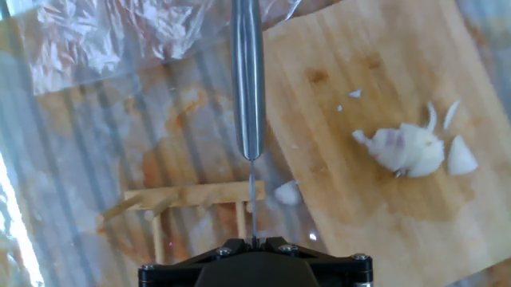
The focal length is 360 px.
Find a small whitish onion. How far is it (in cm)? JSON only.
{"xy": [461, 163], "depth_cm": 38.8}
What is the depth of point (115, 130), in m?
0.410
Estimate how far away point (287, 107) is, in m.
0.391
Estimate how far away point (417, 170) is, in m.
0.385
